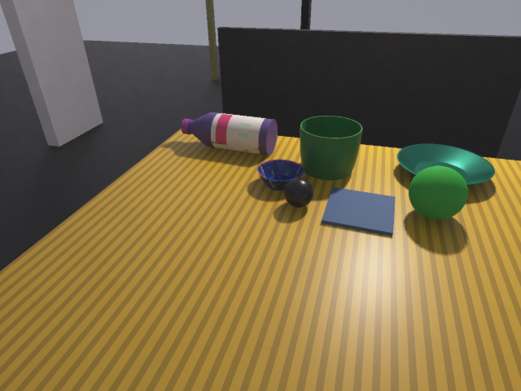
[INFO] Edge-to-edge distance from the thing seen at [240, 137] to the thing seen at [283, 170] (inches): 2
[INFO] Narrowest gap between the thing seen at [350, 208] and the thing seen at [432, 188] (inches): 1
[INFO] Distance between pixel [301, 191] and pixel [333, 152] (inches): 4
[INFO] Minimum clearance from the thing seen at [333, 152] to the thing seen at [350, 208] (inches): 1
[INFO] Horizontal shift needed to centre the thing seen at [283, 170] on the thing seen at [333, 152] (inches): 4
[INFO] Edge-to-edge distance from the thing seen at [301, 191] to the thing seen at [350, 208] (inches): 1
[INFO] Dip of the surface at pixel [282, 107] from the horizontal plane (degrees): 90
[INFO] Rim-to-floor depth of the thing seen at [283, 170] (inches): 1
